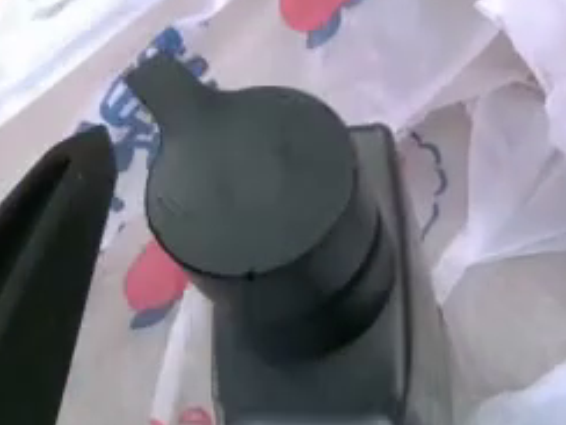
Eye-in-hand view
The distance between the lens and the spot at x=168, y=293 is 9.6 inches.
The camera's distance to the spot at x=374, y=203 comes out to 4.5 inches.
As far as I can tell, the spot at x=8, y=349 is 3.3 inches from the camera.
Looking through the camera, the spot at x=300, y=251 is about 3.9 inches away.
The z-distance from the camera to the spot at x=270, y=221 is 4.0 inches.
